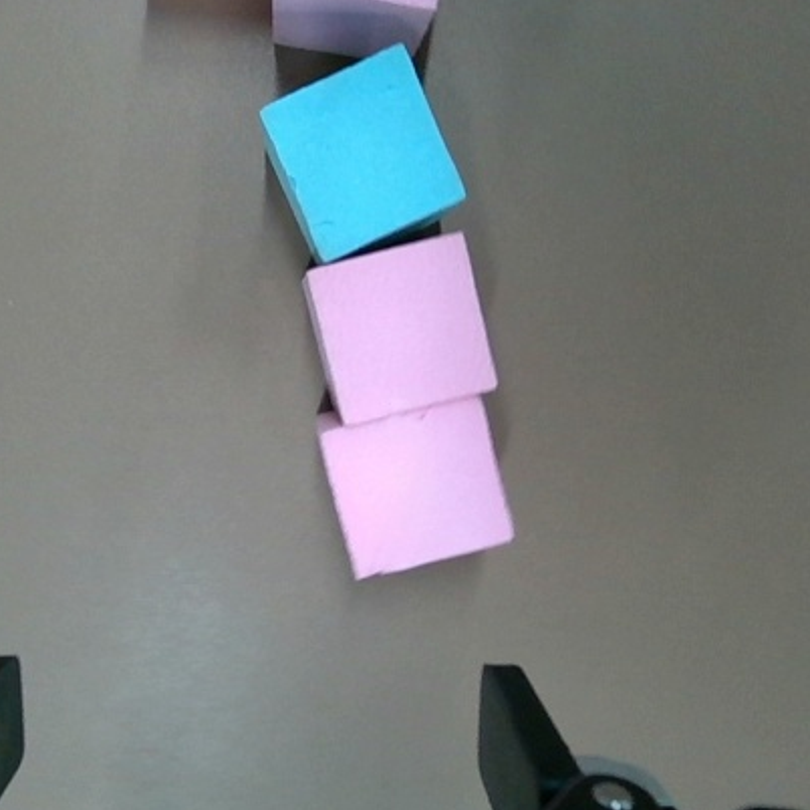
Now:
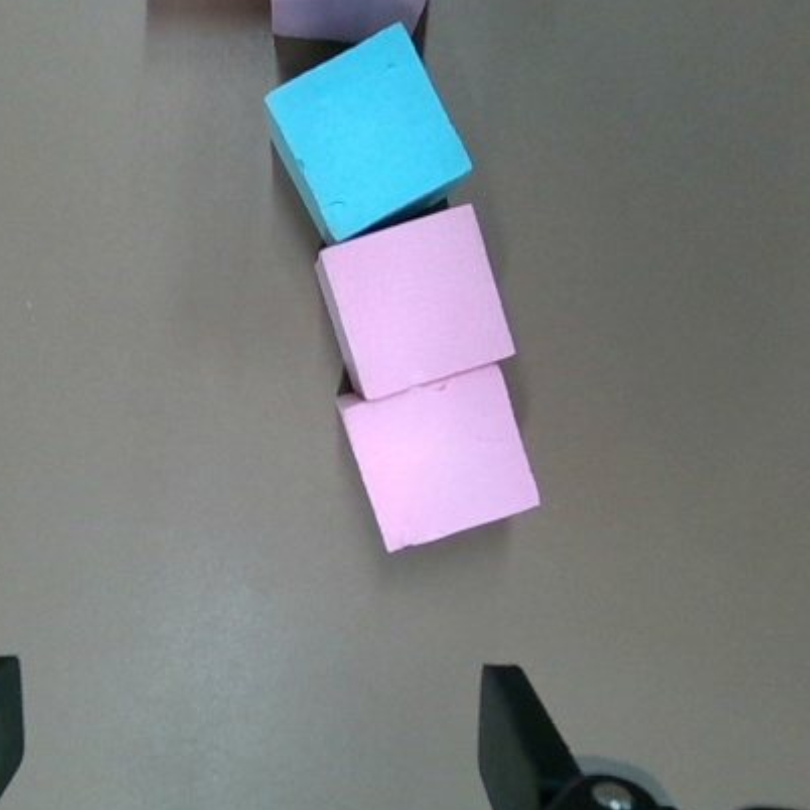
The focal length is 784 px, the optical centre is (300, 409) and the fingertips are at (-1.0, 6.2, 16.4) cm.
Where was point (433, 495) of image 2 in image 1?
[406, 525]
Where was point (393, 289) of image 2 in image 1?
[379, 314]
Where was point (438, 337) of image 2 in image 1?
[420, 366]
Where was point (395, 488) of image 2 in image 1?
[368, 515]
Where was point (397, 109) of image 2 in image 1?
[394, 132]
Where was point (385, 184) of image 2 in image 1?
[377, 207]
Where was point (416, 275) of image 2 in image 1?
[402, 301]
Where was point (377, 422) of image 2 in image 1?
[355, 447]
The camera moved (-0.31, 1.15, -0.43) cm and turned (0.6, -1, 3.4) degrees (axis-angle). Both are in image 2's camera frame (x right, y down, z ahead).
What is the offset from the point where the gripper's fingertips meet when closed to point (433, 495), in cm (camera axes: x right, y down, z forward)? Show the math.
In image 1: (406, 525)
Lens distortion: small
With the camera's turn undone = (406, 525) rotated by (-0.6, 1, -3.4) degrees = (427, 527)
Shift in y = 527 − 495 = 32 px
Pixels from centre = 527 − 409 = 118 px
Depth = (focal length × move down − pixels from centre × move ahead) / shift = (784 × 1.15 − 118 × (-0.43)) / 32 = (901.6 − (-50.74)) / 32 = 952.34 / 32 = 29.8 cm
Right of the camera = (x − centre x) × depth / focal length = (433 − 300) × 29.8 / 784 = 5.1 cm
Down from the camera = (y − centre y) × depth / focal length = (495 − 409) × 29.8 / 784 = 3.3 cm
From the fingertips = (right, down, depth) − fingertips = (5.1, 3.3, 29.8) − (-1.0, 6.2, 16.4) = (6.1, -2.9, 13.4) cm
Is that point where the fingertips would close? no
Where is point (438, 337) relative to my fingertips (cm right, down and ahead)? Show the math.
In image 1: (420, 366)
Lens distortion: small
With the camera's turn undone = (420, 366) rotated by (-0.6, 1, -3.4) degrees = (431, 367)
Shift in y = 367 − 337 = 30 px
Pixels from centre = 367 − 409 = -42 px
Depth = (focal length × move down − pixels from centre × move ahead) / shift = (784 × 1.15 − (-42) × (-0.43)) / 30 = (901.6 − 18.06) / 30 = 883.54 / 30 = 29.5 cm
Right of the camera = (x − centre x) × depth / focal length = (438 − 300) × 29.5 / 784 = 5.2 cm
Down from the camera = (y − centre y) × depth / focal length = (337 − 409) × 29.5 / 784 = -2.7 cm
From the fingertips = (right, down, depth) − fingertips = (5.2, -2.7, 29.5) − (-1.0, 6.2, 16.4) = (6.2, -8.9, 13.1) cm
Is that point where the fingertips would close? no
